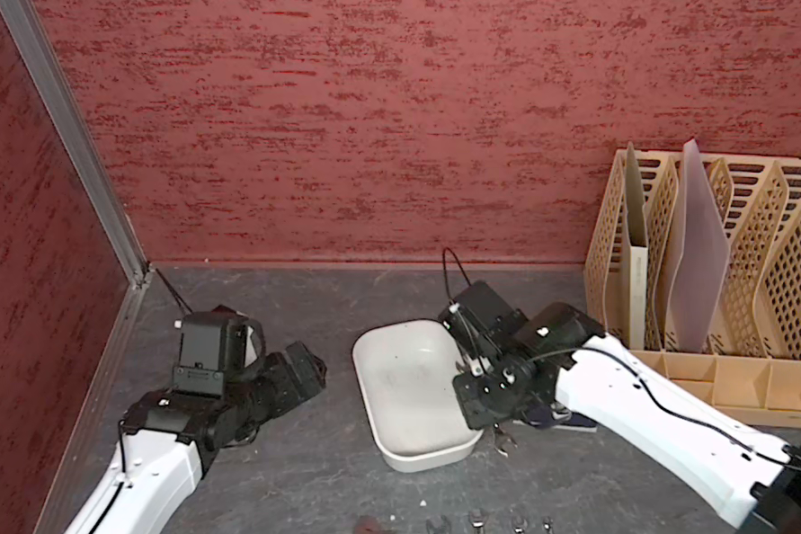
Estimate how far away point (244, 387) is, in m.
0.70
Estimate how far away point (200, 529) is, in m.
0.91
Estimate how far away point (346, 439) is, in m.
1.01
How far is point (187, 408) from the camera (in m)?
0.58
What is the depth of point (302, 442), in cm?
99.8
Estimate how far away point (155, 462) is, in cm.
53.2
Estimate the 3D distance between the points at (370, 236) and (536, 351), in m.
0.71
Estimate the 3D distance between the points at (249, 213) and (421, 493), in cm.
59.2
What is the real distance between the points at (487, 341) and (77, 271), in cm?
76.7
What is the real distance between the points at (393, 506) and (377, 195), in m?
0.53
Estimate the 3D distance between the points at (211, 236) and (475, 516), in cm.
70.8
